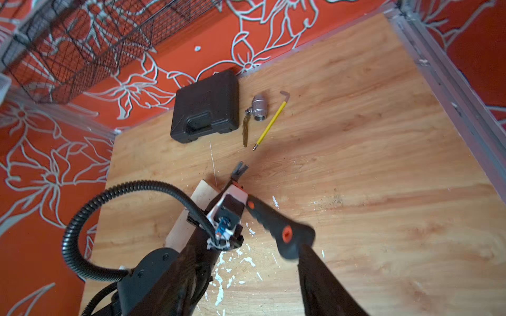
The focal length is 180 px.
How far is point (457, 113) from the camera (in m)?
0.354
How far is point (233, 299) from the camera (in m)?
0.413
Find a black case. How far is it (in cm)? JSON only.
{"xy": [206, 105], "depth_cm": 55.8}
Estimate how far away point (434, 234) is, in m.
0.309
